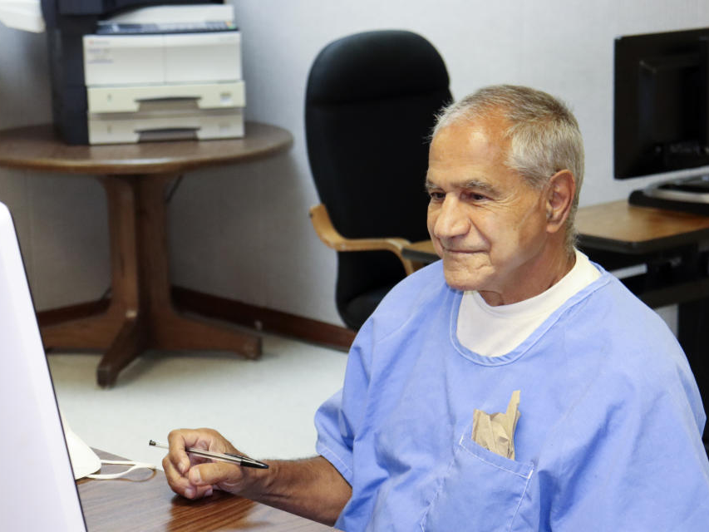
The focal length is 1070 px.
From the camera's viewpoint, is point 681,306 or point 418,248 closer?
point 418,248

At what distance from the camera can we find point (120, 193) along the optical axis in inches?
143

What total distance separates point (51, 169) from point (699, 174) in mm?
1870

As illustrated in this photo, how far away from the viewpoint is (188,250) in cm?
444

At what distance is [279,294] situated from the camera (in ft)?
13.5

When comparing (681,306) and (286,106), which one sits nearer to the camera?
(681,306)

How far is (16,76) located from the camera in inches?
157

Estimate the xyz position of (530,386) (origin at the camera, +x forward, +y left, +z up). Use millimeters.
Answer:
(1130, -186, -128)

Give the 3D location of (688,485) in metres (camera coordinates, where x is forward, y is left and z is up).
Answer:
(1.03, -0.32, -0.21)

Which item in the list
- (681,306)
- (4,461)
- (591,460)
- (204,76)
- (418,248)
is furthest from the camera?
(204,76)

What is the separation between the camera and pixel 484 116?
118 centimetres

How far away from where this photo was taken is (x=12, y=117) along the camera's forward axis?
13.1 ft

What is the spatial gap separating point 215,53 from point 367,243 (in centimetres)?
115

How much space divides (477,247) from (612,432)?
0.88 feet

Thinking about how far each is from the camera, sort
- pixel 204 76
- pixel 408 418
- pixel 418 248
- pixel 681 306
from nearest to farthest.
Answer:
pixel 408 418
pixel 418 248
pixel 681 306
pixel 204 76

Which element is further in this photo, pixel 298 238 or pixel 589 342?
pixel 298 238

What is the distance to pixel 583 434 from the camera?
3.46 feet

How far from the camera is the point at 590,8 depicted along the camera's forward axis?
3.07 m

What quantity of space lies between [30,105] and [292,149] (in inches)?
39.9

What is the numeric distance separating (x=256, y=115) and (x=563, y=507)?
3148 mm

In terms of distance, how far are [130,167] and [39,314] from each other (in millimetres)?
1135

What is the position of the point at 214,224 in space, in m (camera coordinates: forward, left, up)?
(4.30, 0.56, 0.17)

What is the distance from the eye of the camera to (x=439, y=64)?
297 cm
